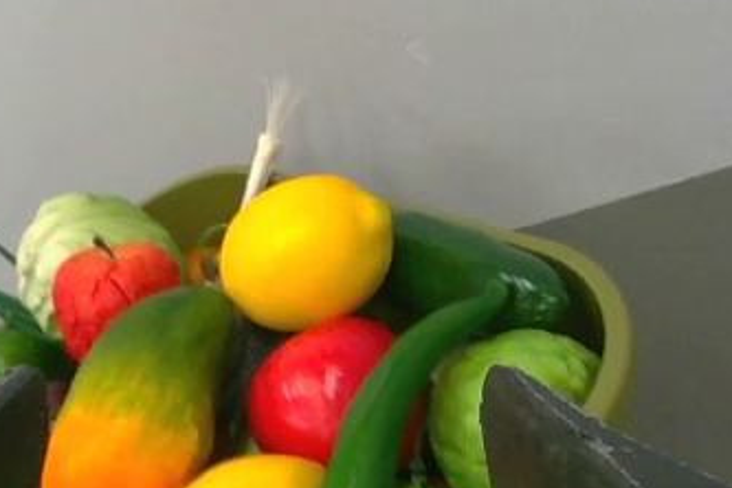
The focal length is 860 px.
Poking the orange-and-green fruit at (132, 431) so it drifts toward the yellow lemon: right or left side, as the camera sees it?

Left.

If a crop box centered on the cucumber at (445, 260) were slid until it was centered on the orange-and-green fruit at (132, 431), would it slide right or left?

Left.

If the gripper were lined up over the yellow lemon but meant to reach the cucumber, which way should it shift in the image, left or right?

Right.

